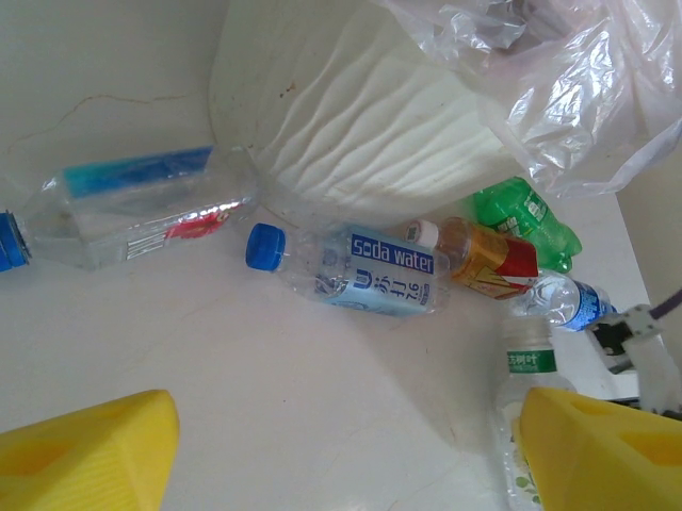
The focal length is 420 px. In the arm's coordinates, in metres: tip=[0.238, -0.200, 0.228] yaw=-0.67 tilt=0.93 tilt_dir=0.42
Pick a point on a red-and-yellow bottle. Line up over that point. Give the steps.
Red-and-yellow bottle: at (486, 254)
Going straight down, the gripper lands at: (174, 407)
Offset right in the picture ≈ 0.236 m
Offset up in the picture ≈ 0.124 m
Picture right, in the arm's axes = (cos(yaw), sin(yaw)) = (cos(-0.67), sin(-0.67)) = (0.784, -0.621)
Picture up, in the arm's axes = (-sin(yaw), cos(yaw)) = (0.621, 0.784)
Move = offset right × picture right + offset up × picture up = 0.236 × (0.784, -0.621) + 0.124 × (0.621, 0.784) = (0.262, -0.049) m
Goal = tip + move = (0.238, -0.200) + (0.262, -0.049) = (0.500, -0.249) m
Length of the move = √(0.262² + (-0.049)²) = 0.267 m
Lined up already (within 0.02 m)? 0.267 ≥ 0.02, so no
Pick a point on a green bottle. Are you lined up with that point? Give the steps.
Green bottle: at (523, 218)
Going straight down, the gripper lands at: (174, 407)
Offset right in the picture ≈ 0.301 m
Offset up in the picture ≈ 0.174 m
Picture right, in the arm's axes = (cos(yaw), sin(yaw)) = (cos(-0.67), sin(-0.67)) = (0.784, -0.621)
Picture up, in the arm's axes = (-sin(yaw), cos(yaw)) = (0.621, 0.784)
Move = offset right × picture right + offset up × picture up = 0.301 × (0.784, -0.621) + 0.174 × (0.621, 0.784) = (0.344, -0.051) m
Goal = tip + move = (0.238, -0.200) + (0.344, -0.051) = (0.582, -0.251) m
Length of the move = √(0.344² + (-0.051)²) = 0.348 m
Lined up (within 0.02 m)? 0.348 ≥ 0.02, so no
